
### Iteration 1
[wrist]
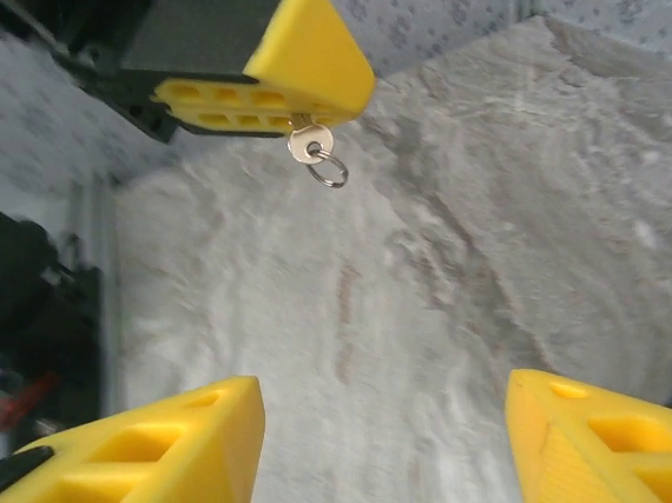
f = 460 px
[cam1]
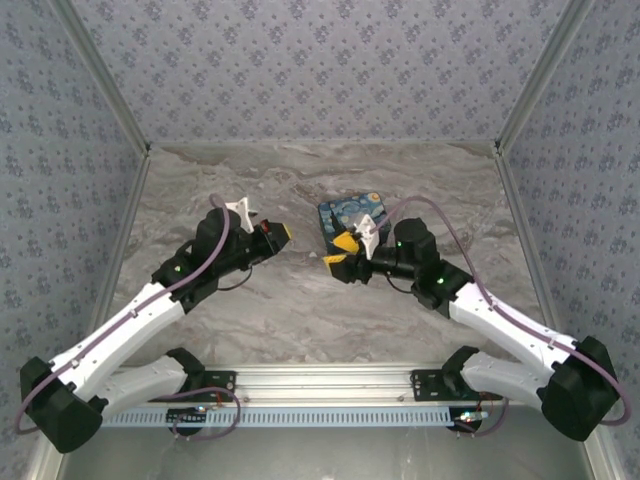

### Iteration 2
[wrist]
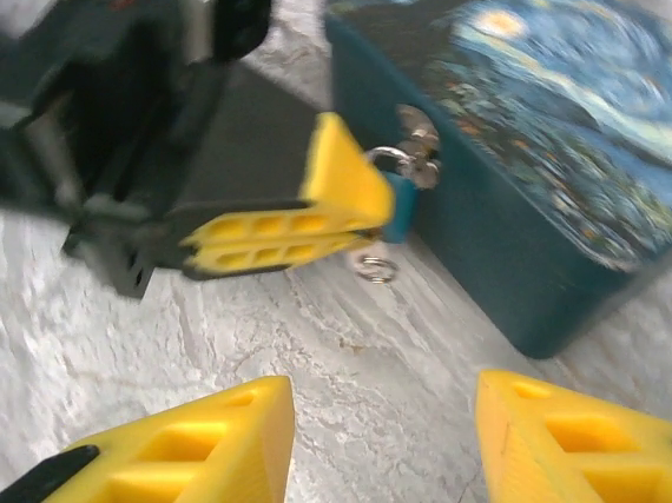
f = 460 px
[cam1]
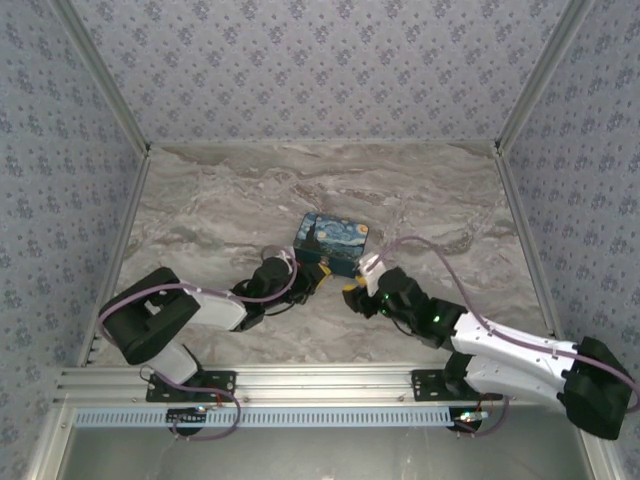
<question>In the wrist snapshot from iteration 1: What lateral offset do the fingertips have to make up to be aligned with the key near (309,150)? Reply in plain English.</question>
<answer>Maybe 23 mm to the left.</answer>
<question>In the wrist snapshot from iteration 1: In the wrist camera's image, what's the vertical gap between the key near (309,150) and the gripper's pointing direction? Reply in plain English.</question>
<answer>That's 28 mm up, gripper frame.</answer>
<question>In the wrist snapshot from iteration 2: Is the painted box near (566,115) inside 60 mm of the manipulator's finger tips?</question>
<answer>Nope.</answer>
